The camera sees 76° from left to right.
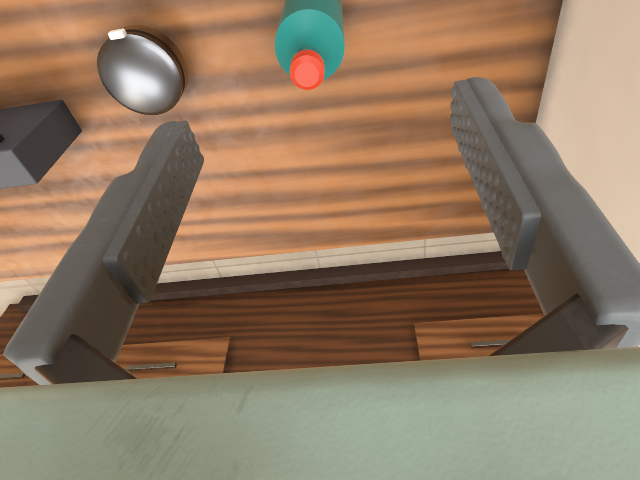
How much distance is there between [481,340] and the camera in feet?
5.287

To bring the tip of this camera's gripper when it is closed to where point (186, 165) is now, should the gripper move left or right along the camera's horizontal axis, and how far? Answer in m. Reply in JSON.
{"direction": "left", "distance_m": 0.040}

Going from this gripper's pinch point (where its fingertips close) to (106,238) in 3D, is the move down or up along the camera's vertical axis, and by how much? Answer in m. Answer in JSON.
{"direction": "down", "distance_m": 0.036}

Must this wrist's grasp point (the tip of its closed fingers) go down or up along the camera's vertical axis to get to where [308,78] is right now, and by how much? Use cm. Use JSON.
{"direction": "up", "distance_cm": 10.3}

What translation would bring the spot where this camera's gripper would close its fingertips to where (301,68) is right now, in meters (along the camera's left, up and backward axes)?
(0.015, 0.109, -0.220)

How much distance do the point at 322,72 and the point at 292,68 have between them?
2.6 centimetres

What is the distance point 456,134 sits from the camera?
119mm

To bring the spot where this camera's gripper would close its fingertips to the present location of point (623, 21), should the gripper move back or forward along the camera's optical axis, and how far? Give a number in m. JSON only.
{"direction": "forward", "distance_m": 0.242}

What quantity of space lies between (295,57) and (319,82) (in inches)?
1.13

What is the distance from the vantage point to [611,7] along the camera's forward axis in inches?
15.22

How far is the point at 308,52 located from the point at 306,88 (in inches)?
1.14

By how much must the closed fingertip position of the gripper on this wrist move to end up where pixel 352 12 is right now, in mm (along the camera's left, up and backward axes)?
(-39, 232, -357)

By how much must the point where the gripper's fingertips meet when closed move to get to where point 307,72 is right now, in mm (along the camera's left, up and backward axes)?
(10, 106, -222)

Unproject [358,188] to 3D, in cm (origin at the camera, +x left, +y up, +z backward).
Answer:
(-6.2, 8.3, -66.6)

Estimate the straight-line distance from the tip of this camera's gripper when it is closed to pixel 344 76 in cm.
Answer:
44.8

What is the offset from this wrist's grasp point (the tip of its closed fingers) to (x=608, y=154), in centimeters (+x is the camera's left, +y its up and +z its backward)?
(-29.1, 5.0, -28.5)

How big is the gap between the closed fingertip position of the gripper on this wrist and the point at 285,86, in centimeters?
45.5

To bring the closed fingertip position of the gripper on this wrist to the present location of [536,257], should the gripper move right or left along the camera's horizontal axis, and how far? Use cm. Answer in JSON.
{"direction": "right", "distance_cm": 4.3}

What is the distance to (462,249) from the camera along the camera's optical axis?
189.0cm

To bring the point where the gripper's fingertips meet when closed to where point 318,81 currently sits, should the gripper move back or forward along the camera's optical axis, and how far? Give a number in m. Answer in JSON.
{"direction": "forward", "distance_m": 0.228}
